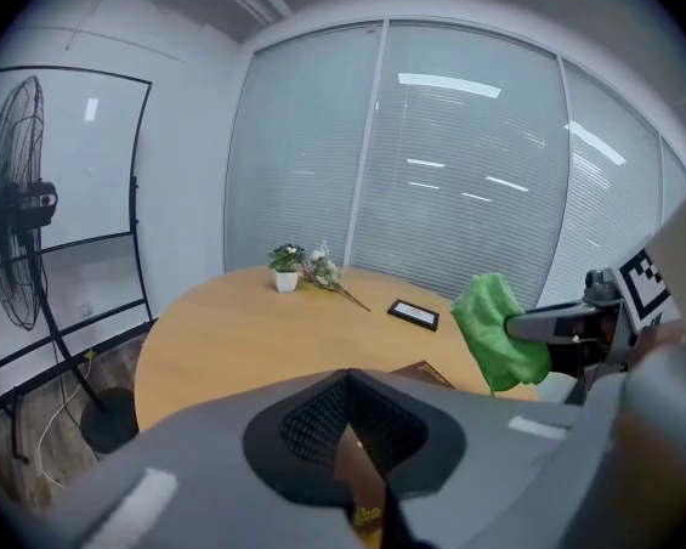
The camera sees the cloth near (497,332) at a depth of 17.1cm.
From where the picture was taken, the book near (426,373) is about 25.1cm away.
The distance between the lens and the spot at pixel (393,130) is 79.1cm.
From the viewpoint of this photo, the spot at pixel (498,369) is 16.7cm away.
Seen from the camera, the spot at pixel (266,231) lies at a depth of 118.5cm.
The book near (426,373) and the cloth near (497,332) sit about 13.0cm from each other.
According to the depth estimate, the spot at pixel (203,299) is 42.5cm from the camera.
